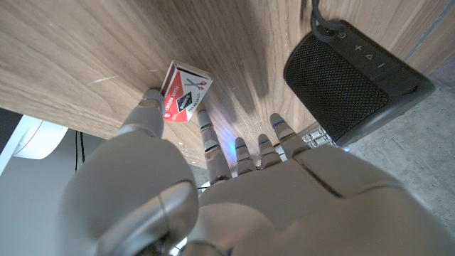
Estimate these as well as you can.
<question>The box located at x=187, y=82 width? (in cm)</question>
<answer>3.2</answer>
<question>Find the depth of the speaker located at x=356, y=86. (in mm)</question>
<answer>130</answer>
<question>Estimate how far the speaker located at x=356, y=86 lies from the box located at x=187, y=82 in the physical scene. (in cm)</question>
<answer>13.8</answer>
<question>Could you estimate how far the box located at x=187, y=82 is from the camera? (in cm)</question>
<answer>12.7</answer>
